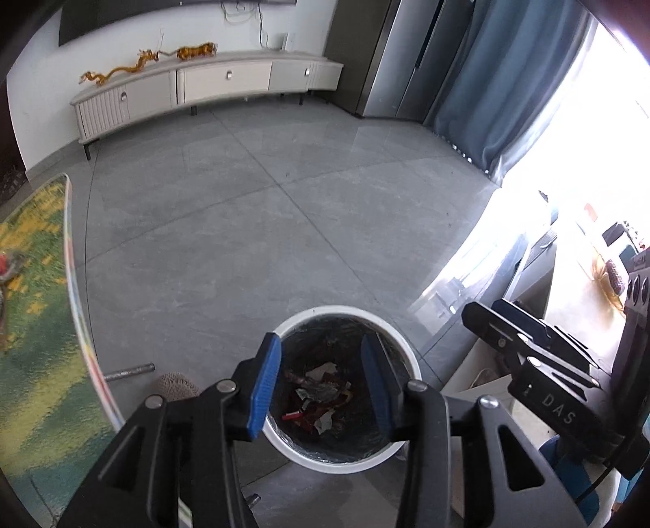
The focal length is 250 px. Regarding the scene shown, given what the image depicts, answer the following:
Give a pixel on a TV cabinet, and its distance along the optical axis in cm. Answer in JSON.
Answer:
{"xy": [203, 85], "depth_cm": 101.8}

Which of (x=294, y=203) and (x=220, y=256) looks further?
(x=294, y=203)

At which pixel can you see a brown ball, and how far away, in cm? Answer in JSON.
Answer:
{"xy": [174, 386], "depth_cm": 42.1}

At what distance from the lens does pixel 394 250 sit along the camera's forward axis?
864 millimetres

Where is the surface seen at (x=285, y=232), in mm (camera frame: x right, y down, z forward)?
(-118, -136, 800)

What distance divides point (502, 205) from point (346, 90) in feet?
4.76

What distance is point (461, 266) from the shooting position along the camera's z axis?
91.8cm

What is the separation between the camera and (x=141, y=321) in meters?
0.53

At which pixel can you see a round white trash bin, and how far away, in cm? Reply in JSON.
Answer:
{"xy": [400, 349], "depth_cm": 36.6}

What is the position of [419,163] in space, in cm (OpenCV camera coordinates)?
(61.4, -69.1, 136.8)

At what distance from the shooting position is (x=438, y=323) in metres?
0.73

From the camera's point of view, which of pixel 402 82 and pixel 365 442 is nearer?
pixel 365 442

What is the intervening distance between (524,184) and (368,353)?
2.56m

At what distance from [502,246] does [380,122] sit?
129.3 centimetres

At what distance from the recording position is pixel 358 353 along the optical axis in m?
0.45

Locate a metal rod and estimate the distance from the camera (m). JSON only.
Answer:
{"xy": [130, 371], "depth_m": 0.420}

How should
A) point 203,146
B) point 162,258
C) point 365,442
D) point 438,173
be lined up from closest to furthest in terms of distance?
point 365,442 < point 162,258 < point 203,146 < point 438,173

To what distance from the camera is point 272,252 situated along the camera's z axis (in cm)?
74.4

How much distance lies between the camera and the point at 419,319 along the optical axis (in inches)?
28.56

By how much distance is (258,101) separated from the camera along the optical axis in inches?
57.98

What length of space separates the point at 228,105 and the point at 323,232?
4.367 feet
